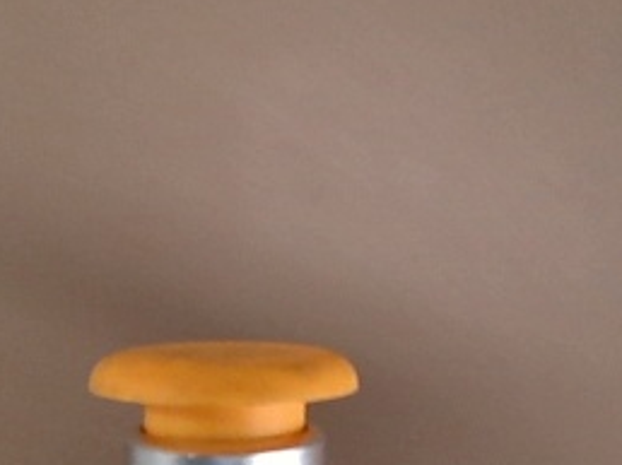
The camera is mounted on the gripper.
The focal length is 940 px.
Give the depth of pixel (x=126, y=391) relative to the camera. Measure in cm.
The camera is 13.5 cm from pixel (x=126, y=391).

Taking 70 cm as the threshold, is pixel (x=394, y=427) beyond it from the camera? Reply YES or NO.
NO

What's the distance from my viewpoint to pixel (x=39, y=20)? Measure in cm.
Pixel (x=39, y=20) sits about 42.4 cm away.

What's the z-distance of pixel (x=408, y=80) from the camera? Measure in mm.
About 419 mm.

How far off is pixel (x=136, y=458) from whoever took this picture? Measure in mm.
135 mm from the camera.

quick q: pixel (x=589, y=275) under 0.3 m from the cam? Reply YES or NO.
NO

